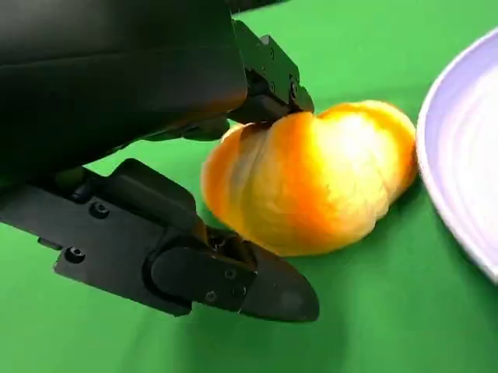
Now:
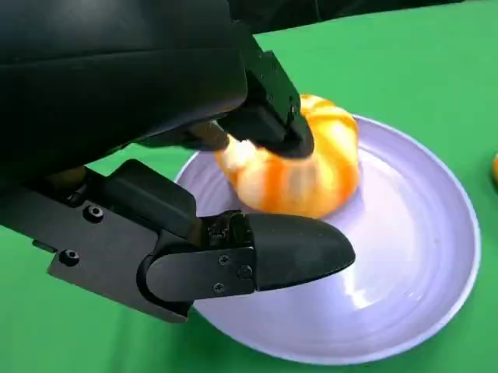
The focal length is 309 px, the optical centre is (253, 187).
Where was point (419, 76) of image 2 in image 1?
out of view
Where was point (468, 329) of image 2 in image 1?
out of view
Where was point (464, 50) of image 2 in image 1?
out of view
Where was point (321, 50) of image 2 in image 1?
out of view
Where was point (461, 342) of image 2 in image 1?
out of view
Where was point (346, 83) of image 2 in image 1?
out of view
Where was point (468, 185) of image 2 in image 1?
out of view
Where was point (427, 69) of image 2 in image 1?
out of view
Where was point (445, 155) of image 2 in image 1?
out of view
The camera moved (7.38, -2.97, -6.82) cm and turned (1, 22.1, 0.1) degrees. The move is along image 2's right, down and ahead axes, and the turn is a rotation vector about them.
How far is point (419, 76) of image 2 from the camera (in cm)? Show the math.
In image 1: out of view, so can't triangulate
Estimated depth ≈ 32.1 cm
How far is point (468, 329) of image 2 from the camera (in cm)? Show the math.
In image 1: out of view, so can't triangulate
Estimated depth ≈ 16.4 cm
